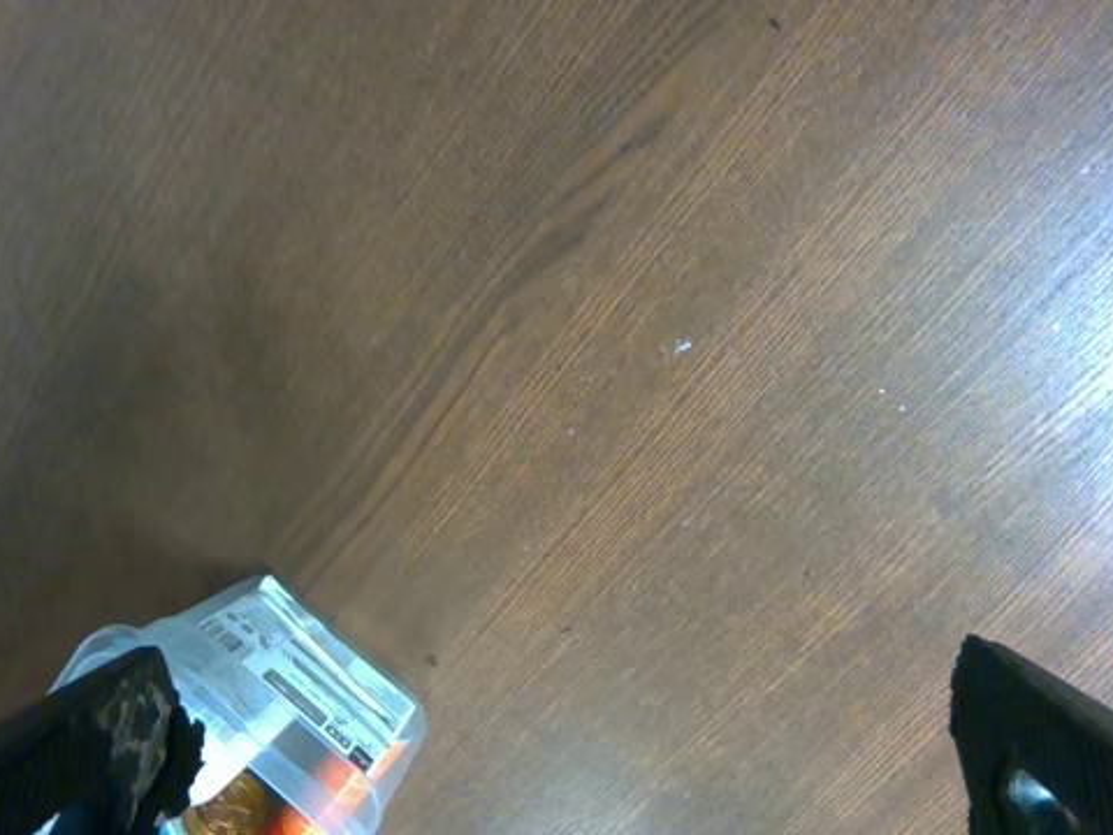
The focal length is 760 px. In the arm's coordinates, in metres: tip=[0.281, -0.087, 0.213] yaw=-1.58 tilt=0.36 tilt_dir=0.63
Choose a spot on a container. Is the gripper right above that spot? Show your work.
Container: at (314, 720)
Going straight down, the gripper lands at: (656, 424)
Gap right in the picture ≈ -0.129 m
Gap up in the picture ≈ -0.117 m
Picture right, in the arm's axes = (cos(yaw), sin(yaw)) = (cos(-1.58), sin(-1.58)) = (-0.009, -1.000)
Picture up, in the arm's axes = (-sin(yaw), cos(yaw)) = (1.000, -0.009)
Move = gap right × picture right + gap up × picture up = -0.129 × (-0.009, -1.000) + (-0.117) × (1.000, -0.009) = (-0.116, 0.130) m
Goal = tip + move = (0.281, -0.087) + (-0.116, 0.130) = (0.165, 0.043) m
Length of the move = √((-0.116)² + 0.130²) = 0.174 m
Lined up (within 0.02 m)? 0.174 ≥ 0.02, so no
